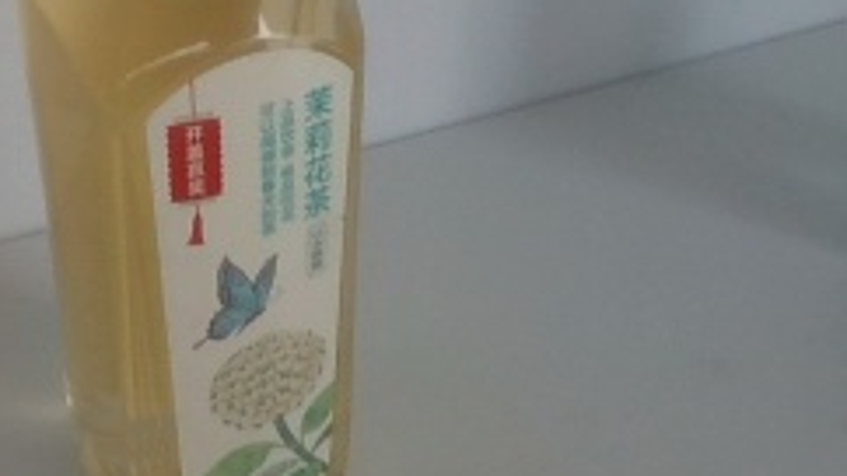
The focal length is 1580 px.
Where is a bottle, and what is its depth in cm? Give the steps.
Location: (190, 5)
Edge pixels: (43, 168), (358, 168)
Size in pixels = 358 − 43 = 315 px
True size ≈ 6.5 cm
Depth = focal length × true size ÷ size in pixels = 1580 × 6.5 ÷ 315 = 32.6 cm
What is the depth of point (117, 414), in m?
0.363
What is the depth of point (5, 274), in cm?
46.7
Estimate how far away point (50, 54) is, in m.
0.310
